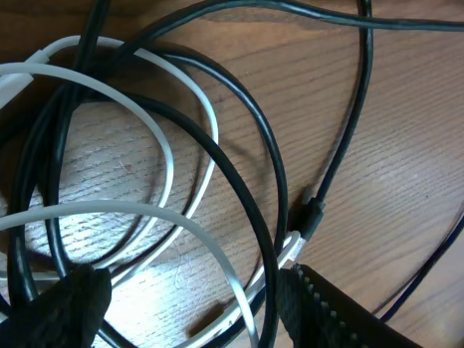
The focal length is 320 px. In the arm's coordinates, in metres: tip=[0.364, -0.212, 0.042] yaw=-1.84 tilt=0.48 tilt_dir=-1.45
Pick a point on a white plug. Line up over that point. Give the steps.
White plug: pixel (0, 92)
Where the gripper would land: (140, 217)
Offset right in the image ~ -0.045 m
Offset up in the image ~ 0.053 m
Image right, in the arm's axes = (cos(yaw), sin(yaw)) = (cos(-1.84), sin(-1.84)) = (-0.266, -0.964)
Image up, in the arm's axes = (-sin(yaw), cos(yaw)) = (0.964, -0.266)
Move = offset right * image right + offset up * image up = -0.045 * (-0.266, -0.964) + 0.053 * (0.964, -0.266) = (0.063, 0.029) m
Target = tip + move = (0.364, -0.212) + (0.063, 0.029) = (0.427, -0.183) m
Length of the move = sqrt(0.063**2 + 0.029**2) = 0.069 m
Lined up already (within 0.02 m)? 0.069 >= 0.02, so no
